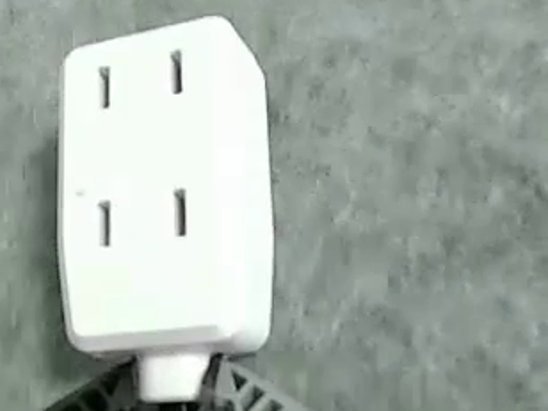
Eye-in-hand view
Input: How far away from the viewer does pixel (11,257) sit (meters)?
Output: Approximately 0.129 m
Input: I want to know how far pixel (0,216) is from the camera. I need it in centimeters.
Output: Approximately 13.2 cm
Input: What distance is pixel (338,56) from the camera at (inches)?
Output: Approximately 5.0 in
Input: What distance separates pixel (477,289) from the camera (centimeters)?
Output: Approximately 11.0 cm
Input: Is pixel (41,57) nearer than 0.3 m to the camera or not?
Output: Yes
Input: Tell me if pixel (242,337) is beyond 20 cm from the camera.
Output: No
